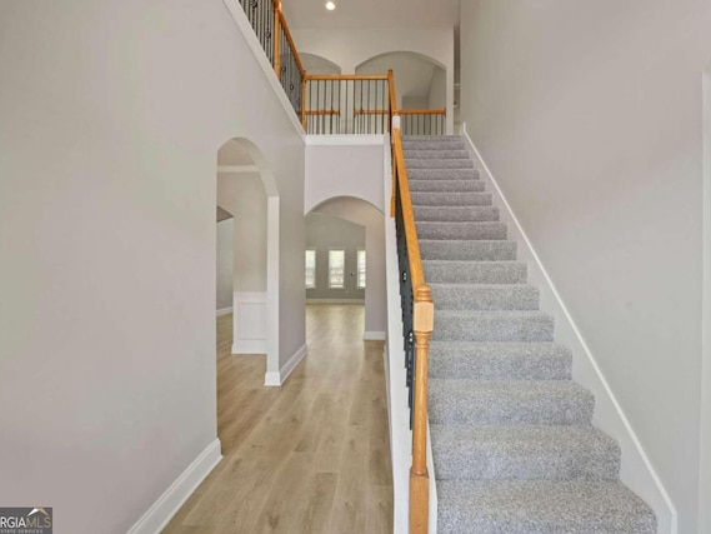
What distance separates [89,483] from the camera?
1504mm

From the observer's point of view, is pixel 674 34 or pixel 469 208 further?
pixel 469 208

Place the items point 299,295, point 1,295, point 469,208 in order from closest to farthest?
point 1,295 → point 469,208 → point 299,295

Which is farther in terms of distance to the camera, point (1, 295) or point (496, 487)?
point (496, 487)

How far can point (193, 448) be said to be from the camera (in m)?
2.34

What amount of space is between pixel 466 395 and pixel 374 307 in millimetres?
5068

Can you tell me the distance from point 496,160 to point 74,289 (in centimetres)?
381

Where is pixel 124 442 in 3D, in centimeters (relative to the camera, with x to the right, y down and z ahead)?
(-98, 75, 171)

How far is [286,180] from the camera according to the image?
15.0 feet

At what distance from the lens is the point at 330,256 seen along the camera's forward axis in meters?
14.7

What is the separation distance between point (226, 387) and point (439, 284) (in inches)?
105

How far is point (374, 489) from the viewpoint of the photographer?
229 centimetres

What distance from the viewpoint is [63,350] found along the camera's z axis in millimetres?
1397

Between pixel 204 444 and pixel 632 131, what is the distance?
2.96 metres

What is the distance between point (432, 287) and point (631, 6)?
1.93 metres

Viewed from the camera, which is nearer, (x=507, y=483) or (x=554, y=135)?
(x=507, y=483)

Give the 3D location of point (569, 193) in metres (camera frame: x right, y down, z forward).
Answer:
(1.38, -0.47, 2.45)

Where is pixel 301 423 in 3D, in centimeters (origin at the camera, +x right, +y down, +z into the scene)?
(-44, 131, 329)

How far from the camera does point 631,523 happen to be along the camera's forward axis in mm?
1609

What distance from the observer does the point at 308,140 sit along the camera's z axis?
5.55 meters

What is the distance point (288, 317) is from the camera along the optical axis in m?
4.74

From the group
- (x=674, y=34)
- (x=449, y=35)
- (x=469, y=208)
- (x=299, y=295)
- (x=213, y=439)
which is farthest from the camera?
(x=449, y=35)

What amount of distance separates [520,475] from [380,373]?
9.89 feet
